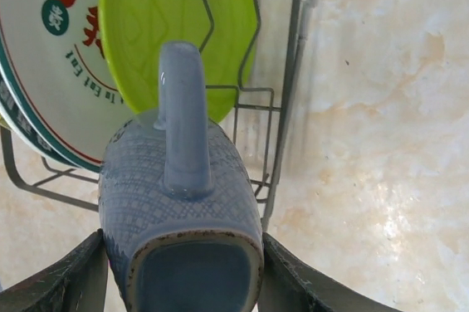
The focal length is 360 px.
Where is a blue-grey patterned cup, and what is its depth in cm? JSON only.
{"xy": [179, 213], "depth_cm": 10.6}
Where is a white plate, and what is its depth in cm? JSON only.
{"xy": [40, 21], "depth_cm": 18.6}
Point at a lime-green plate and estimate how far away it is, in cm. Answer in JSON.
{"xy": [150, 17], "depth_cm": 21.2}
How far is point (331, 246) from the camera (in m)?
0.308
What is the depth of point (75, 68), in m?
0.211
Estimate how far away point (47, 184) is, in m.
0.490
